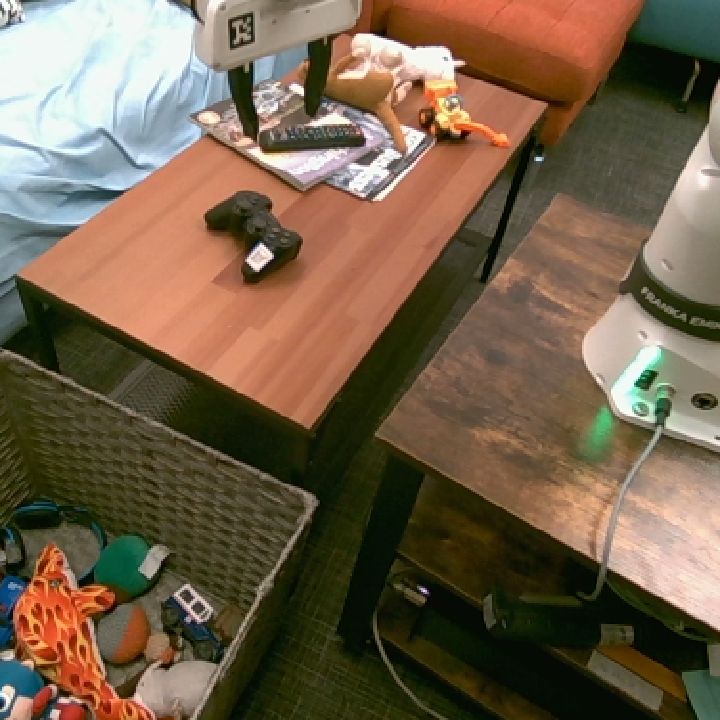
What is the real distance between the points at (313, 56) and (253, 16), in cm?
11.2
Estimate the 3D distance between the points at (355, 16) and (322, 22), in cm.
4.7
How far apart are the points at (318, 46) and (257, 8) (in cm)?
10.6
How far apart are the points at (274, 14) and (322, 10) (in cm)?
6.3
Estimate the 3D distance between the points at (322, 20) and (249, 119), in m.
0.130
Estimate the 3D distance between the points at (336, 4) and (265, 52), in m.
0.099
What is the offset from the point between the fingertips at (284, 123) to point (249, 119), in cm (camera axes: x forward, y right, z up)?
-4.6, -3.6, -0.8
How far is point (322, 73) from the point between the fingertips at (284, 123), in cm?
7.1
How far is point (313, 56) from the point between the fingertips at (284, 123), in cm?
8.1
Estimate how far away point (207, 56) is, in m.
0.746
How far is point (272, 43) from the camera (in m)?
0.778
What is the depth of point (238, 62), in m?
0.763
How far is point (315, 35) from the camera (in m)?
0.809
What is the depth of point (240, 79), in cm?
79.3
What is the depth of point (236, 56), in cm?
75.7
